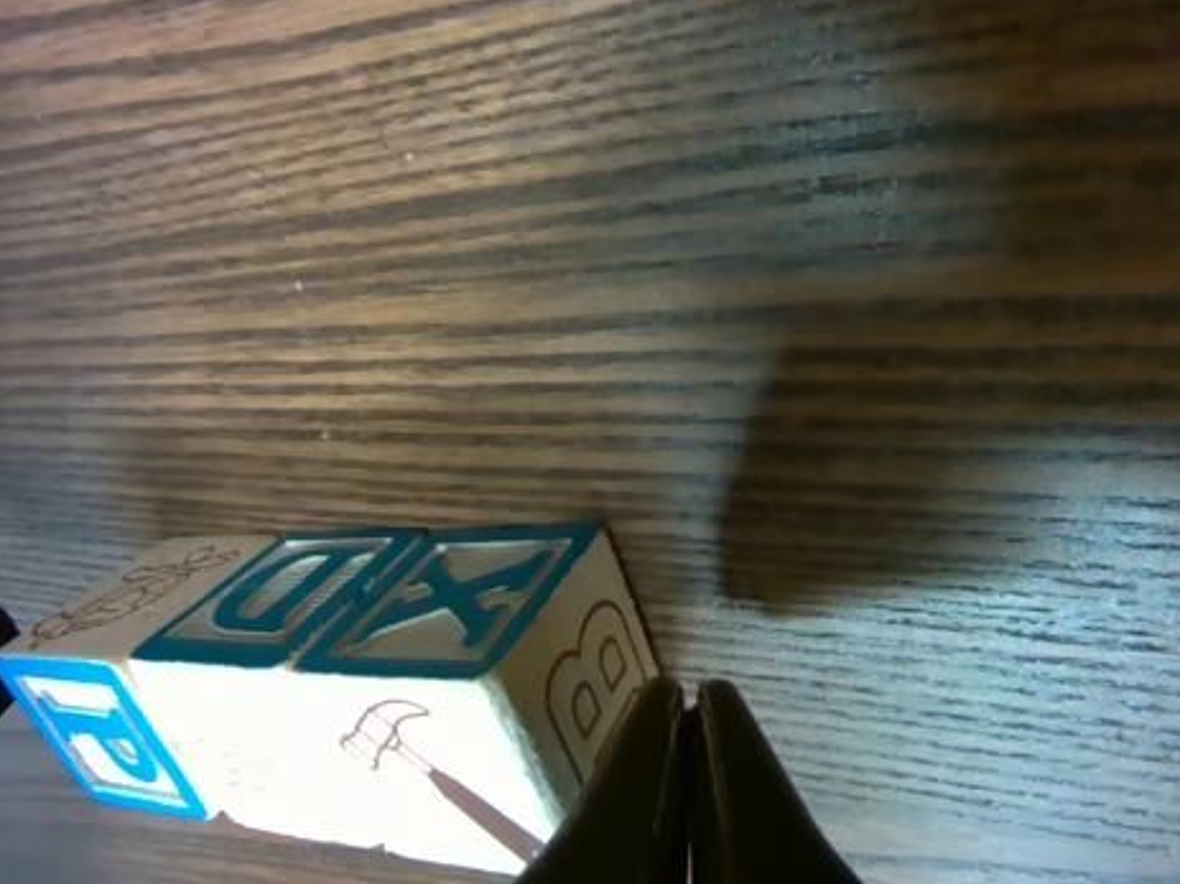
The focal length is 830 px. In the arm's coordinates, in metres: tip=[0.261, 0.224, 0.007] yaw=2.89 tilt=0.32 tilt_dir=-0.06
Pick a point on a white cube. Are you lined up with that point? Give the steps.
White cube: pixel (368, 694)
Where the gripper would land: (724, 629)
Error right in the picture ≈ -0.033 m
Error up in the picture ≈ 0.006 m, after correcting for the viewing angle (in raw pixels, the point is below the landing spot)
Picture right, in the arm's axes = (cos(yaw), sin(yaw)) = (cos(2.89), sin(2.89)) = (-0.969, 0.249)
Picture up, in the arm's axes = (-sin(yaw), cos(yaw)) = (-0.249, -0.969)
Move = error right × picture right + error up × picture up = -0.033 × (-0.969, 0.249) + 0.006 × (-0.249, -0.969) = (0.030, -0.014) m
New position = tip + move = (0.261, 0.224) + (0.030, -0.014) = (0.291, 0.210) m
Length of the move = √(0.030² + (-0.014)²) = 0.033 m
Lined up (within 0.02 m)? 0.033 ≥ 0.02, so no
